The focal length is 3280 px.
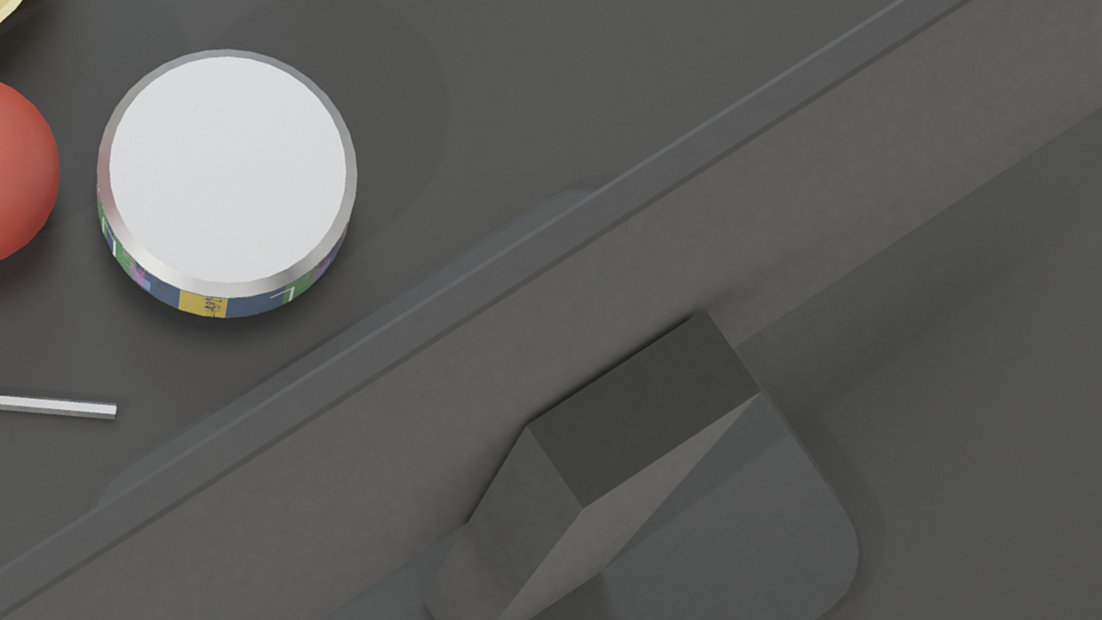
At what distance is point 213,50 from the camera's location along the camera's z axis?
108.5 centimetres

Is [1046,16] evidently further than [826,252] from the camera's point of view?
No

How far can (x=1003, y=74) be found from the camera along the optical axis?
30.86 inches

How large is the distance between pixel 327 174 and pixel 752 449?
16.9 centimetres

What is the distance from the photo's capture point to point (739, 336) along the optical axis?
95.8 cm

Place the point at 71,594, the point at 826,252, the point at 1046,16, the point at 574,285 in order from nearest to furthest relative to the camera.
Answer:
the point at 71,594 < the point at 574,285 < the point at 1046,16 < the point at 826,252

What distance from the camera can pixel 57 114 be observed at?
110.4cm

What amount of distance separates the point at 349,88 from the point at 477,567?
0.734 feet

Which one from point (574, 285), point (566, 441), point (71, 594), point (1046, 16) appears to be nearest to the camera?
point (71, 594)

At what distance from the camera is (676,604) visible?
1.08 m

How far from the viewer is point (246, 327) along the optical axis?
3.593 ft

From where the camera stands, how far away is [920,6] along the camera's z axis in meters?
0.64

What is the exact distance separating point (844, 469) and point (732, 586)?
60mm

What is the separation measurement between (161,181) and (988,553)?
12.01 inches

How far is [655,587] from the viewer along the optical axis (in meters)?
1.08

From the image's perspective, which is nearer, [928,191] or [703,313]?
[703,313]

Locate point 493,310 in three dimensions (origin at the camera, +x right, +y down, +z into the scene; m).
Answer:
(-0.011, 0.000, 0.621)

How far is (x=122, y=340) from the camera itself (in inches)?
42.85

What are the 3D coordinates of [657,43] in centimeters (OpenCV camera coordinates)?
(3.7, -9.3, 114.0)

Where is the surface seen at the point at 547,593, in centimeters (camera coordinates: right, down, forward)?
(-0.1, 8.8, 101.6)

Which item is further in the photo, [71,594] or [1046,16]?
[1046,16]

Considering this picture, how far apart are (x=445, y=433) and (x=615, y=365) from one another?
0.317 ft
